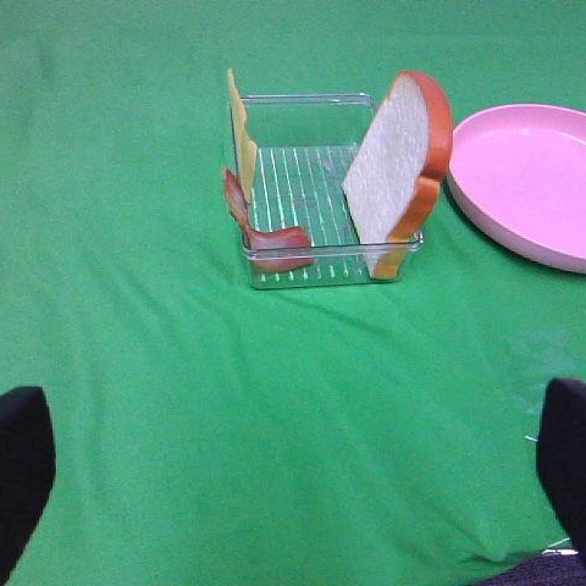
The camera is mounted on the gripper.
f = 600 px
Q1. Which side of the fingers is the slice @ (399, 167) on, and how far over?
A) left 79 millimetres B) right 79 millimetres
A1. B

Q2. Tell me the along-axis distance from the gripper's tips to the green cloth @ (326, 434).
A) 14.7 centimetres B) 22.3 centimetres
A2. B

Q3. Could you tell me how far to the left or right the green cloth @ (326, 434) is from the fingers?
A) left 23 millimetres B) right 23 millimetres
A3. B

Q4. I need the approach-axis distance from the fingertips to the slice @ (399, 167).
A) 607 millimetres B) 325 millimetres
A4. B

